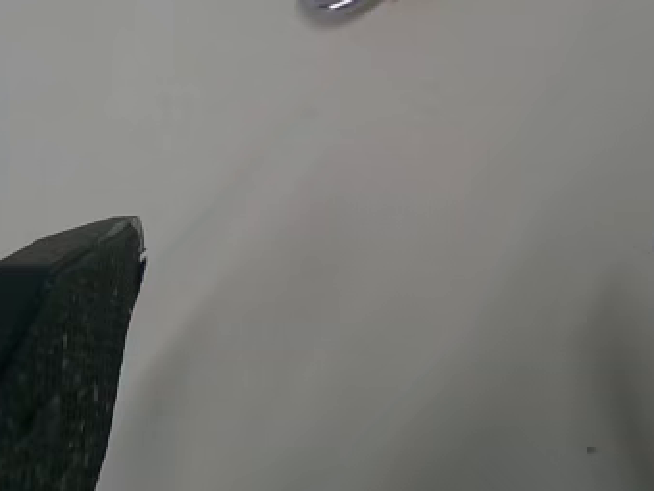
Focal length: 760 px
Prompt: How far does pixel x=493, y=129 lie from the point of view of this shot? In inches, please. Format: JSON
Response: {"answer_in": 6}

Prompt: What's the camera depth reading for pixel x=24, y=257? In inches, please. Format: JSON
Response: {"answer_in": 3}

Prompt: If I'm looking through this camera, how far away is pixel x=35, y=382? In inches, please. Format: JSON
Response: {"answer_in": 3}

